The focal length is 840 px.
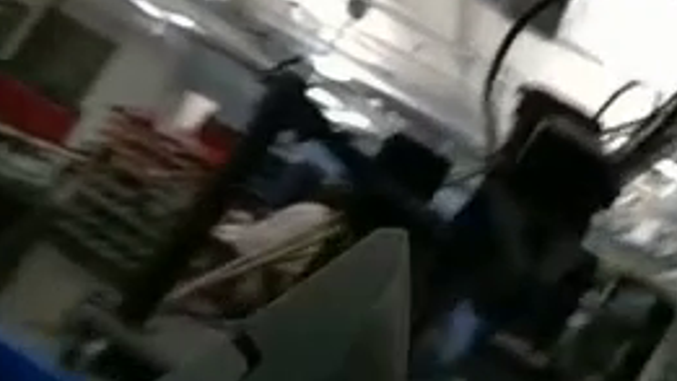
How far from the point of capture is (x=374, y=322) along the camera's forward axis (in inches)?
3.34

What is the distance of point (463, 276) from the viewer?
0.454 metres

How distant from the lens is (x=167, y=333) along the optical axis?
1.130 meters

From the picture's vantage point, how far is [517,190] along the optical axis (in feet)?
1.540

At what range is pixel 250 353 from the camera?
0.075 meters

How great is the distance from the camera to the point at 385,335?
89mm

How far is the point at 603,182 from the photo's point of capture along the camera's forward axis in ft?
1.565

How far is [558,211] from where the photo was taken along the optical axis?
475mm
